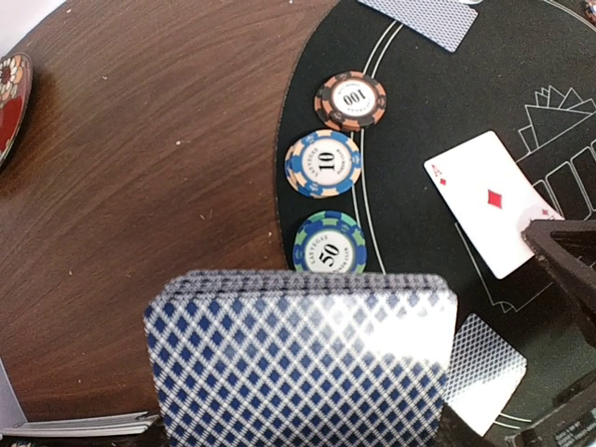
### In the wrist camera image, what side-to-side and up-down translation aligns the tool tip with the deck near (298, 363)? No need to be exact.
Left by 2 millimeters; up by 41 millimeters.

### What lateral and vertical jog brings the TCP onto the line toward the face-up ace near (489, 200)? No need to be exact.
Right by 115 millimeters; up by 32 millimeters.

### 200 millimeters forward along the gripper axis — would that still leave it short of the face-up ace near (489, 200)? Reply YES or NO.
NO.

